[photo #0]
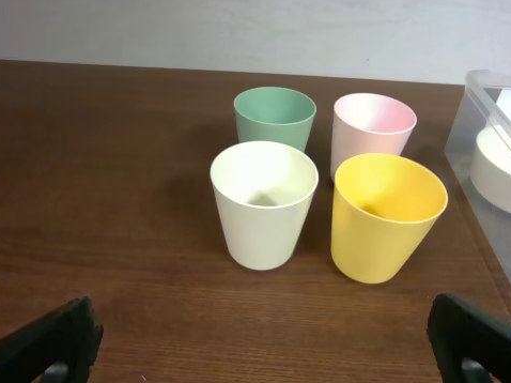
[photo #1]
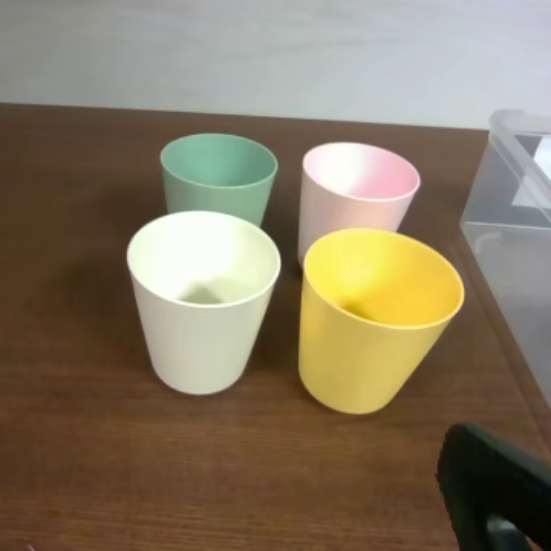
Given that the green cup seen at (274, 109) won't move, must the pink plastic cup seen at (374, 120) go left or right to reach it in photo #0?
Left.
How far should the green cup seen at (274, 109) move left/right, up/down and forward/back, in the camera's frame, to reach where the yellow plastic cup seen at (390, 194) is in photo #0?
95 mm right, 88 mm down, 79 mm back.
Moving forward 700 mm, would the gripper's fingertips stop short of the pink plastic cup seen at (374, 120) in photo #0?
Nope.
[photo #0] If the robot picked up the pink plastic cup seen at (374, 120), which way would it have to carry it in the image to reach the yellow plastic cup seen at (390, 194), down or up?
Down.
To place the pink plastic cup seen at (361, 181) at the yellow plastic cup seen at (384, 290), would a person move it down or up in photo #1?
Down.
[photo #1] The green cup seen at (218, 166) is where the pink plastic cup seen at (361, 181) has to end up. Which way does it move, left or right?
Left.
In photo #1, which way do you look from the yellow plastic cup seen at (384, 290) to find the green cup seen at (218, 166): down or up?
Up.
